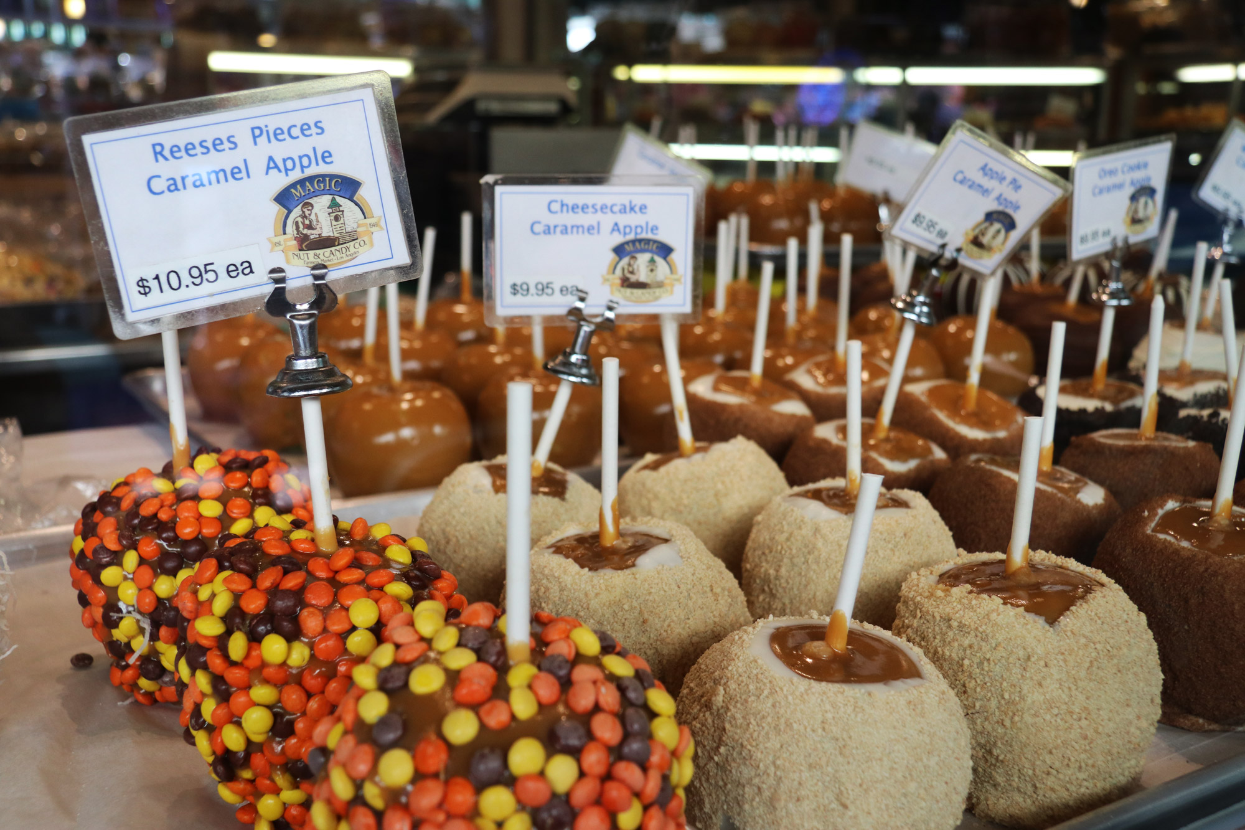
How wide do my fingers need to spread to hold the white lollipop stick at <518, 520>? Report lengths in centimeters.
0.6 cm
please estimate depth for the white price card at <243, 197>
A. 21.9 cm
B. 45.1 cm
B.
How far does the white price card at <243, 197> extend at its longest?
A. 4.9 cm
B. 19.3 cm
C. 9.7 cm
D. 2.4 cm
C.
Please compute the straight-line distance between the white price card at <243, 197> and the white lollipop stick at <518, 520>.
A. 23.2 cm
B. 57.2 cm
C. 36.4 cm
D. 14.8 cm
D.
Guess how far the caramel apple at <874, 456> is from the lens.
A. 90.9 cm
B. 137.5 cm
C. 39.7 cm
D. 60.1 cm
D.
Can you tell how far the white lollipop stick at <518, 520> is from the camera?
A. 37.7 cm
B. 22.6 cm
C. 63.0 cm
A.
